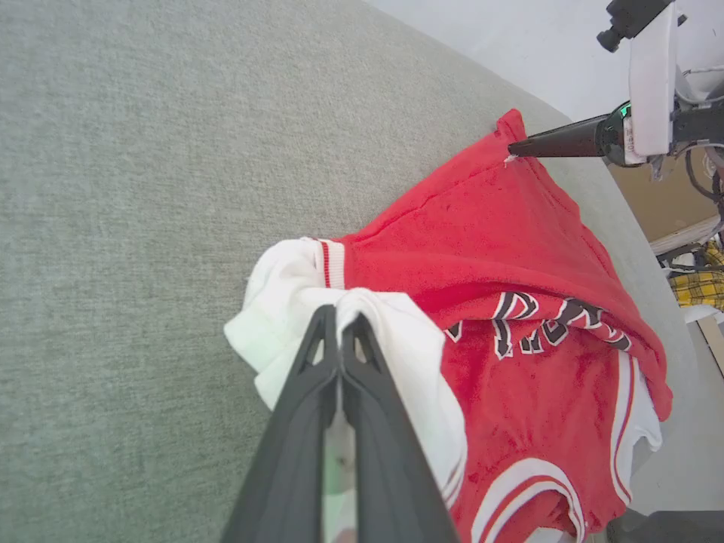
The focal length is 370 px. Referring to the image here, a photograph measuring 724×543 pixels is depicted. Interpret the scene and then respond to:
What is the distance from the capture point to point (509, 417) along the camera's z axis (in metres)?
0.210

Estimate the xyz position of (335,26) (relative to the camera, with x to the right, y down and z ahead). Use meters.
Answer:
(-0.020, -0.182, 0.269)

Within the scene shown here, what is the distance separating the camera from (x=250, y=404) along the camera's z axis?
0.440 ft

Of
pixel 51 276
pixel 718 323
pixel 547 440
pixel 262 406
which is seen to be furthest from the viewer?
pixel 718 323

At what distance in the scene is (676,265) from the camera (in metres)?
1.323

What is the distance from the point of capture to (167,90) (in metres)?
0.157

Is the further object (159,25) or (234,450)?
(159,25)

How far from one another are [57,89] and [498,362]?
0.241m

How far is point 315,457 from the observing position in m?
0.062

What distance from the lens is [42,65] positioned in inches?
5.18

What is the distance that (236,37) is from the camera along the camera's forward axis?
0.199 metres

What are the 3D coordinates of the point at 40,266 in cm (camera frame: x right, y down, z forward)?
(-9.9, -0.1, 11.0)

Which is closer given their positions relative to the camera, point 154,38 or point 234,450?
point 234,450

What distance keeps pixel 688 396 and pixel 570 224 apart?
0.297 m

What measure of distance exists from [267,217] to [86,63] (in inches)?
3.74

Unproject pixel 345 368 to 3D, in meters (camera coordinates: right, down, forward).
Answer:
(-0.004, 0.020, 0.078)

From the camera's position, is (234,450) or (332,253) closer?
(234,450)

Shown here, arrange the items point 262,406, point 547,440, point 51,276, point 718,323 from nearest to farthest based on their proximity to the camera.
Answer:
1. point 51,276
2. point 262,406
3. point 547,440
4. point 718,323

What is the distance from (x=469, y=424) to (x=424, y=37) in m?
0.365

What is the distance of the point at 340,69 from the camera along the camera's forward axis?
24.1 cm

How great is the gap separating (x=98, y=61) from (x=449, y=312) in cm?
19.4

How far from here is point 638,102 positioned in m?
0.245
